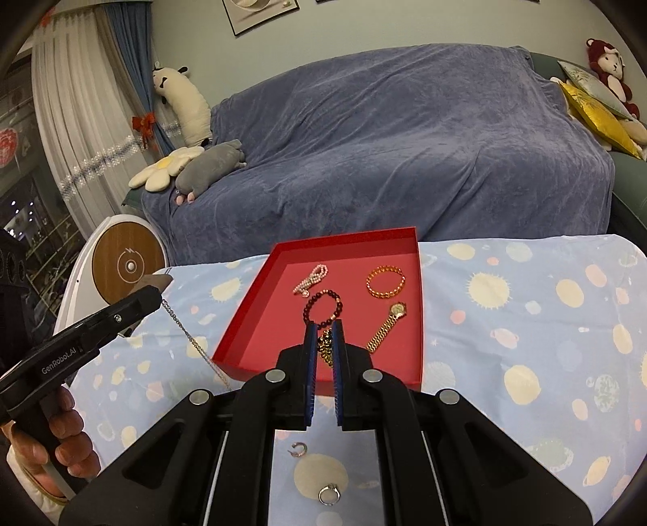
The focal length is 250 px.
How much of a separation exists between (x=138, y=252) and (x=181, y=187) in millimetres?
406

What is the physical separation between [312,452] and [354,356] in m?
0.188

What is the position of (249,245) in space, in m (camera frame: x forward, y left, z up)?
(1.027, 0.313, 0.074)

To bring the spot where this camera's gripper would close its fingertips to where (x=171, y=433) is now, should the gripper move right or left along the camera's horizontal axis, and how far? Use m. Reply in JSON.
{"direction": "left", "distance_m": 0.044}

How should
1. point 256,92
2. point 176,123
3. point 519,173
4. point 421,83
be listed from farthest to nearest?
1. point 176,123
2. point 256,92
3. point 421,83
4. point 519,173

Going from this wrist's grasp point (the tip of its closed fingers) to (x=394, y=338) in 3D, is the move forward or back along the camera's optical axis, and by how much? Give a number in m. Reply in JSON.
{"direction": "forward", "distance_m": 0.149}

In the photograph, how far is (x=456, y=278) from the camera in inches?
12.46

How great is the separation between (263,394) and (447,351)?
24.3cm

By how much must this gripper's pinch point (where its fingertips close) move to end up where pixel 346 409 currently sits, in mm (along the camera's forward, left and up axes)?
(-63, -6, -8)

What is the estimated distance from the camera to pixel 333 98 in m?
1.020

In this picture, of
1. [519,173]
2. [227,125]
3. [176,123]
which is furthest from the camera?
[176,123]

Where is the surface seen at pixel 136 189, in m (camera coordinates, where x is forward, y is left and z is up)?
(1.097, 1.079, 0.420)

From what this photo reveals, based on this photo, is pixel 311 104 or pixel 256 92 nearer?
pixel 311 104

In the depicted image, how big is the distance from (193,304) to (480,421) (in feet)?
1.660

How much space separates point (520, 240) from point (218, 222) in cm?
106.2

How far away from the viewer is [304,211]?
34.69 inches

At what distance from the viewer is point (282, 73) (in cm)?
117.2

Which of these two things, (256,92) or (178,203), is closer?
(178,203)

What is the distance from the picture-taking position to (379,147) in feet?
2.835

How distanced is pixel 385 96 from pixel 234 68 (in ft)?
3.623

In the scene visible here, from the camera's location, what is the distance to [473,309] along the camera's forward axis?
0.269 meters

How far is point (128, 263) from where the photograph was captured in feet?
3.127

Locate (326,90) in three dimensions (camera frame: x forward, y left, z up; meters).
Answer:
(1.030, -0.017, 0.860)

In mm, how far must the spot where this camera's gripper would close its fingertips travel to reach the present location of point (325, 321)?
206

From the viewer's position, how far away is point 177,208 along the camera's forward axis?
1.140 meters

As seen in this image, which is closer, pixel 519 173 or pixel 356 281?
pixel 356 281

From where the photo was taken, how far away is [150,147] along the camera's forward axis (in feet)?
4.347
